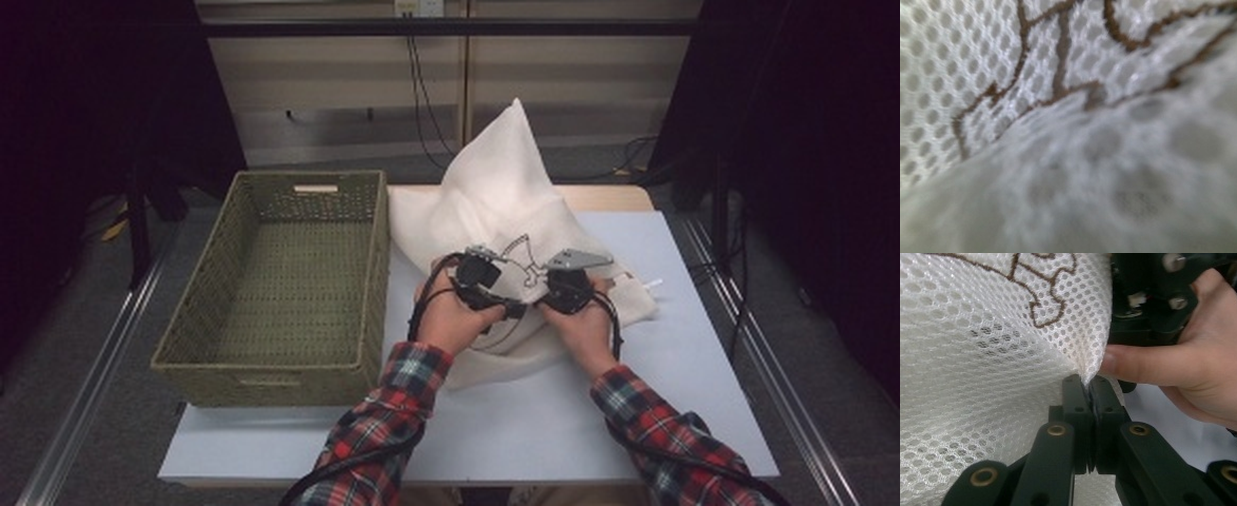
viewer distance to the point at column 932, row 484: 96 mm.
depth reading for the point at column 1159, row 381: 134 mm.
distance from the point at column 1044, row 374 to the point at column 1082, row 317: 37 mm.
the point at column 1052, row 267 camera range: 112 mm.
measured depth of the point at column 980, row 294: 109 mm.
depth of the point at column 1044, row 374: 124 mm.
